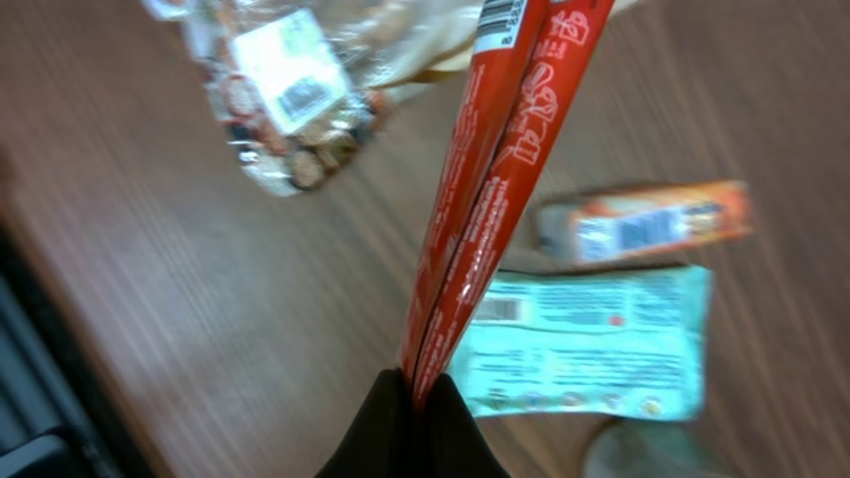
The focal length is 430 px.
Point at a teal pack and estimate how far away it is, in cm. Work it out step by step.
Pixel: (582, 344)
Edge pixels: (577, 411), (580, 276)
Apparent size = √((580 − 577)² + (411 − 276)²) = 135 px
Real size ≈ 6.6 cm
Distance = focal length × real size / apparent size = 430 × 6.6 / 135 = 21.0 cm
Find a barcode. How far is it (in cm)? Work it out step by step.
Pixel: (306, 97)
Edge pixels: (284, 112), (323, 84)
Apparent size = √((323 − 284)² + (112 − 84)²) = 48 px
Real size ≈ 2.3 cm
Distance = focal length × real size / apparent size = 430 × 2.3 / 48 = 20.6 cm
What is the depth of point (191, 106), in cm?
23.3
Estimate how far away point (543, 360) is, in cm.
21.5
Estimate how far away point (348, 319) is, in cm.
23.8
